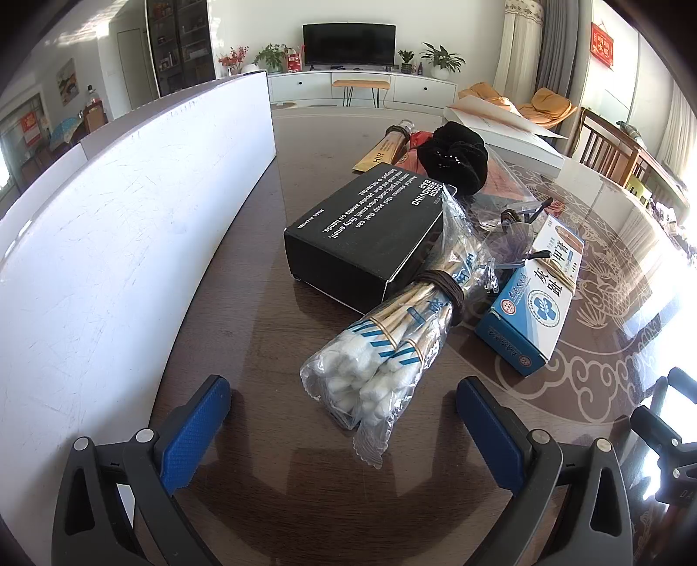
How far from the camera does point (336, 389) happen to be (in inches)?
3.35

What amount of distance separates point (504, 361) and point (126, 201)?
19.4 centimetres

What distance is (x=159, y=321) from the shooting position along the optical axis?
113 mm

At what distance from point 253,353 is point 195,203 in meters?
0.093

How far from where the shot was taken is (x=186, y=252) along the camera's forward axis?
0.132 metres

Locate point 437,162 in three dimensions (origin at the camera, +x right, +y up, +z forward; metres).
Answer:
(0.070, 0.102, 0.168)

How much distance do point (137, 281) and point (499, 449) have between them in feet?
0.510

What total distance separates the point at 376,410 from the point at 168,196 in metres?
0.134

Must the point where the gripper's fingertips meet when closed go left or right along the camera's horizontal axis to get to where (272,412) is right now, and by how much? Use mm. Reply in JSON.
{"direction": "left", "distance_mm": 30}

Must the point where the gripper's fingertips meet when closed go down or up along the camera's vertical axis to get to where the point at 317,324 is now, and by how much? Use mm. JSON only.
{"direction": "up", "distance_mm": 23}

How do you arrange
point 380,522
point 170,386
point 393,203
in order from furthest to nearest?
point 393,203 > point 170,386 > point 380,522

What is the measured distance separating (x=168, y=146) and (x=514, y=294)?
0.188 meters

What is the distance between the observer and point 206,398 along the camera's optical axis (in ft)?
0.285

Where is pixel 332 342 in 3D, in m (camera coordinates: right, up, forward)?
(-0.003, -0.013, 0.089)

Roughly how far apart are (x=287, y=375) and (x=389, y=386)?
0.056 meters

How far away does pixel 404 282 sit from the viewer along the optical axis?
0.385ft

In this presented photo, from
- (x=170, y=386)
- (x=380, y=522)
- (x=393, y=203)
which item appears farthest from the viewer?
(x=393, y=203)

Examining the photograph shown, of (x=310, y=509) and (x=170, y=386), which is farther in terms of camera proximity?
(x=170, y=386)

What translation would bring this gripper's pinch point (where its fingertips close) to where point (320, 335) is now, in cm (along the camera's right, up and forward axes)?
(-1.0, 1.8, 0.1)

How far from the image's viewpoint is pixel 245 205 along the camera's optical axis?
0.201 metres

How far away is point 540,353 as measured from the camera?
0.097m

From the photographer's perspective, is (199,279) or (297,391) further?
(199,279)

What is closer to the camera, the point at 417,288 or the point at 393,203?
the point at 417,288

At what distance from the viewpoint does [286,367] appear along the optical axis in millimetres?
121

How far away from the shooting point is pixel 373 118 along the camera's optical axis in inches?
13.78

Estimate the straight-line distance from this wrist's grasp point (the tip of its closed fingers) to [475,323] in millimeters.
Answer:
78

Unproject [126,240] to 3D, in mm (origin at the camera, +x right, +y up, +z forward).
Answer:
(-90, 26, 84)
